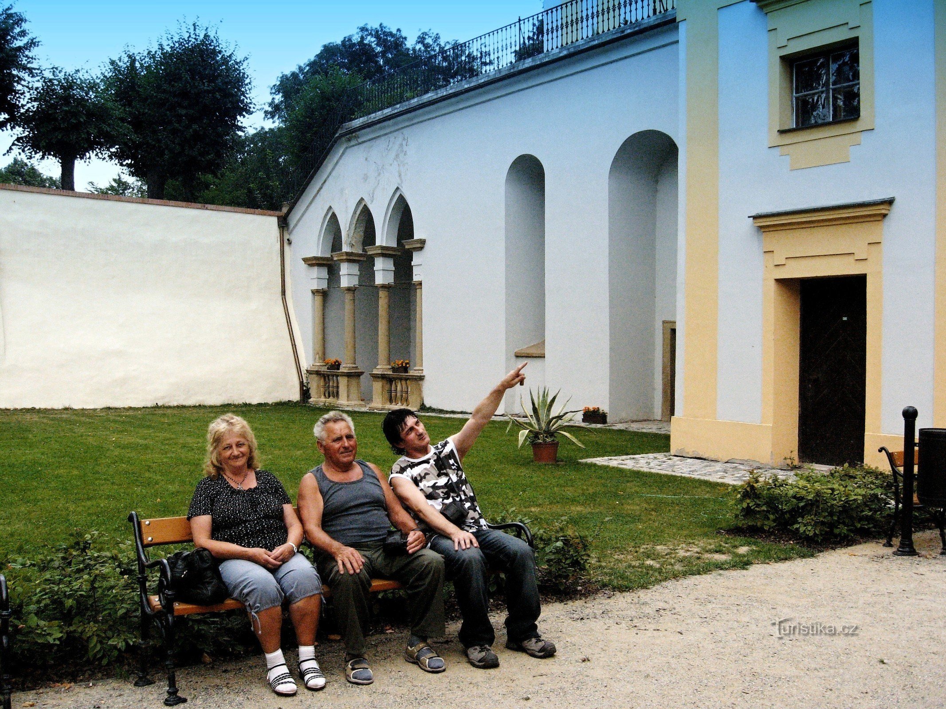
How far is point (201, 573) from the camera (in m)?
4.195
